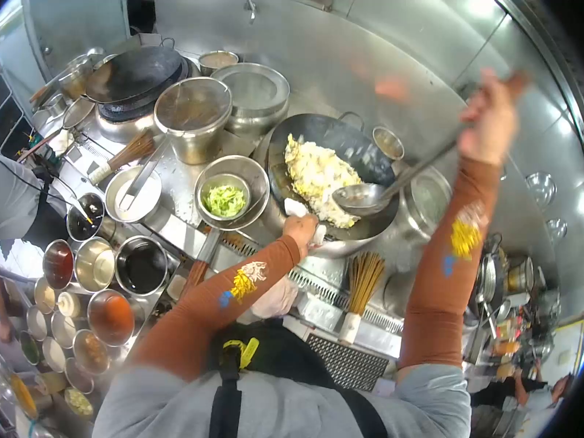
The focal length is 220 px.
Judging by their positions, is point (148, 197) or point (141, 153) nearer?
point (148, 197)

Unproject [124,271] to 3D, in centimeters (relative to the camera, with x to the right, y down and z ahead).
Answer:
(-45.5, 14.5, 47.2)

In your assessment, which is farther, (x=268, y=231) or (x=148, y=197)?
(x=268, y=231)

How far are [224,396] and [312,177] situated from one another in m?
0.594

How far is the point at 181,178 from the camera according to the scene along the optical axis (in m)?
0.703

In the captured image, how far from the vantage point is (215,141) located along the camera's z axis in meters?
0.659

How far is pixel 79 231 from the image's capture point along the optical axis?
48.1 centimetres

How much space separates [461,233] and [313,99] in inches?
39.55

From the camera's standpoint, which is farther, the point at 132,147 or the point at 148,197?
the point at 132,147

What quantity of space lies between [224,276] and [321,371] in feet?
0.874

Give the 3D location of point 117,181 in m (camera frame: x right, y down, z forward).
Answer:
(-0.528, -0.119, 0.524)

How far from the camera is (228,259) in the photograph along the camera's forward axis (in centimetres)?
61.4

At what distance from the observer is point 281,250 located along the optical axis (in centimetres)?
39.8

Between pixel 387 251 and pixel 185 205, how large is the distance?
2.579ft

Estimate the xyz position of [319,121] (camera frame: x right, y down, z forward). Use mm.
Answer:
(98, -331, 708)

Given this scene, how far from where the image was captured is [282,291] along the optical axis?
0.618 m

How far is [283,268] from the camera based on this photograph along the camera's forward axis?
396 millimetres

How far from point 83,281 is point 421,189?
4.288 feet

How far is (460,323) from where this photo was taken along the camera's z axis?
23.3cm

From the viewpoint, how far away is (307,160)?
0.668 metres

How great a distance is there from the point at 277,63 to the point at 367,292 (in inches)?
44.74
